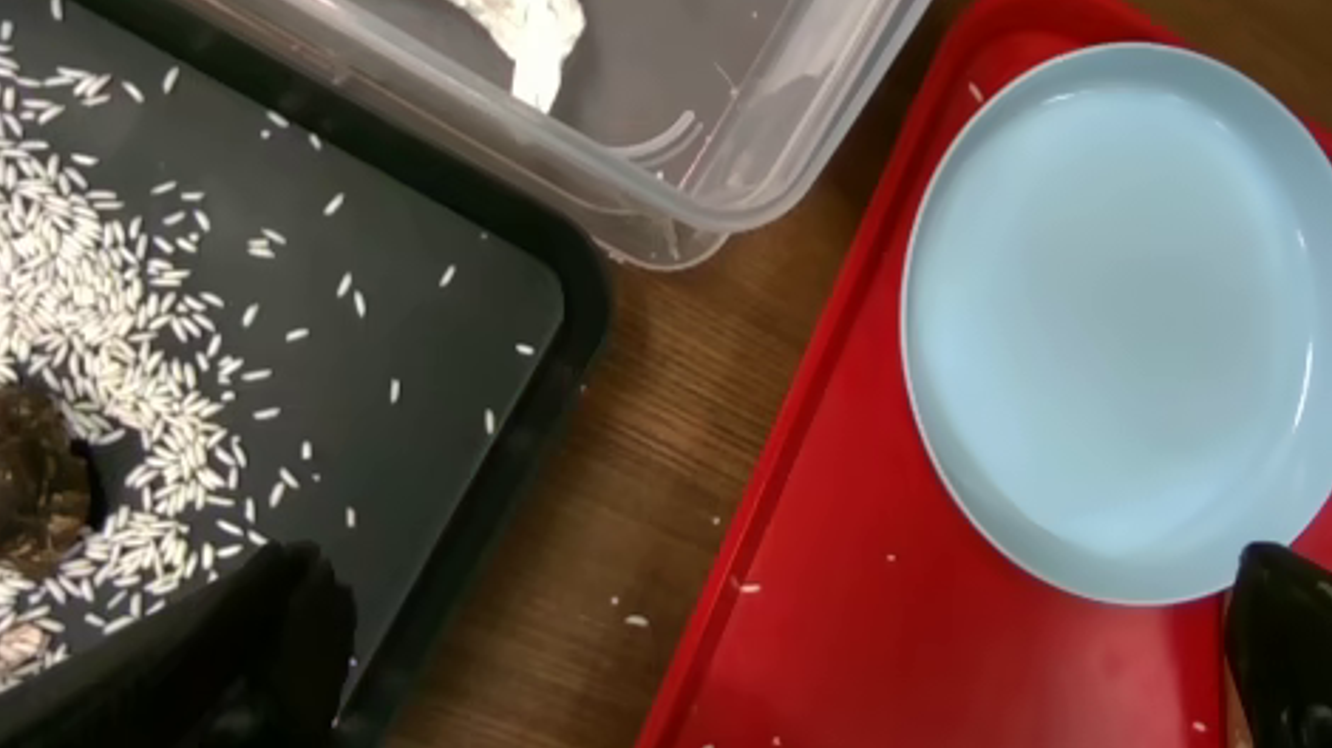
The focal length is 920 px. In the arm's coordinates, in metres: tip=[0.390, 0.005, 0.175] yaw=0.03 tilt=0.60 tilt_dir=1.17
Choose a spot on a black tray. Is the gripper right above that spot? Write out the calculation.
Black tray: pixel (179, 137)
Where the gripper would land: (608, 427)
Error right in the image ≈ -0.115 m
Error up in the image ≈ 0.077 m
Image right, in the arm's axes = (cos(yaw), sin(yaw)) = (cos(0.03), sin(0.03)) = (1.000, 0.030)
Image up, in the arm's axes = (-sin(yaw), cos(yaw)) = (-0.030, 1.000)
Move = error right · image right + error up · image up = -0.115 · (1.000, 0.030) + 0.077 · (-0.030, 1.000) = (-0.117, 0.074) m
New position = tip + move = (0.390, 0.005) + (-0.117, 0.074) = (0.273, 0.079) m
Distance to move = √((-0.117)² + 0.074²) = 0.138 m
Lined up (within 0.02 m)? 0.138 ≥ 0.02, so no
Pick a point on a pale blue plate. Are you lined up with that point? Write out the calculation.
Pale blue plate: pixel (1137, 290)
Where the gripper would land: (608, 427)
Error right in the image ≈ 0.180 m
Error up in the image ≈ 0.046 m
Image right, in the arm's axes = (cos(yaw), sin(yaw)) = (cos(0.03), sin(0.03)) = (1.000, 0.030)
Image up, in the arm's axes = (-sin(yaw), cos(yaw)) = (-0.030, 1.000)
Move = error right · image right + error up · image up = 0.180 · (1.000, 0.030) + 0.046 · (-0.030, 1.000) = (0.179, 0.051) m
New position = tip + move = (0.390, 0.005) + (0.179, 0.051) = (0.569, 0.056) m
Distance to move = √(0.179² + 0.051²) = 0.186 m
Lined up (within 0.02 m)? 0.186 ≥ 0.02, so no
